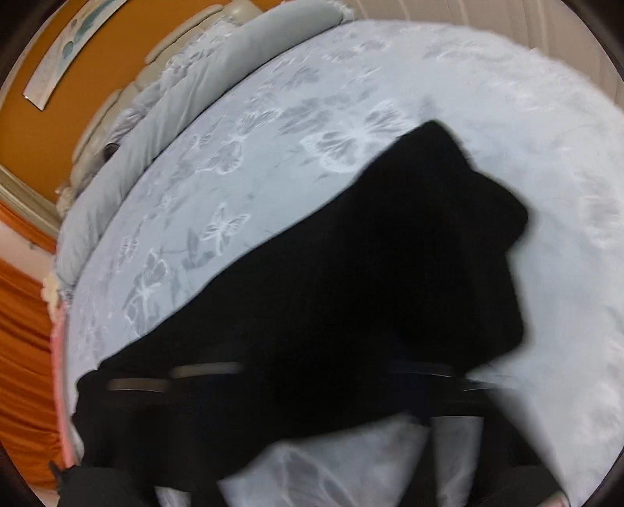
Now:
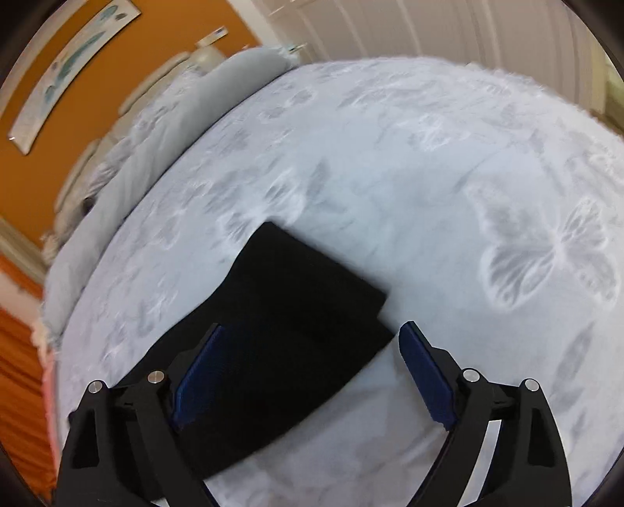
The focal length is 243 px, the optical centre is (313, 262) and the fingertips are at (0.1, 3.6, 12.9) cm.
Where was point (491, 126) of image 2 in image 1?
[568, 107]
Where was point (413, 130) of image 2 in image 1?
[506, 92]
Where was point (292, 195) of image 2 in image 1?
[402, 121]
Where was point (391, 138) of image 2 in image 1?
[488, 93]
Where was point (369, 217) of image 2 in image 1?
[491, 151]
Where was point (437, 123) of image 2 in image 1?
[524, 92]
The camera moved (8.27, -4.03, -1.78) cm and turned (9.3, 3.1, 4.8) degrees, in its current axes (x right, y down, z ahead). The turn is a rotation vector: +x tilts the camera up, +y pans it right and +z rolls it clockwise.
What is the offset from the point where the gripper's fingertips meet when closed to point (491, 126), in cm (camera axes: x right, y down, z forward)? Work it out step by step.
Same point in image 1: (568, 107)
Lens distortion: too large to triangulate
Depth by eye ≈ 15.7 cm
Right of the camera ≈ 17.1 cm
Down from the camera ≈ -13.1 cm
Offset = (right, down, depth) - fingertips = (17.1, -13.1, 15.7) - (0.1, 3.6, 12.9) = (17.0, -16.7, 2.8) cm
Between the fingers? no
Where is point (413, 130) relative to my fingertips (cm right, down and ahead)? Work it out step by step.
Same point in image 1: (506, 92)
Lens distortion: too large to triangulate
Depth by eye ≈ 19.9 cm
Right of the camera ≈ 9.8 cm
Down from the camera ≈ -13.0 cm
Offset = (right, down, depth) - fingertips = (9.8, -13.0, 19.9) - (0.1, 3.6, 12.9) = (9.7, -16.6, 7.0) cm
Between the fingers? no
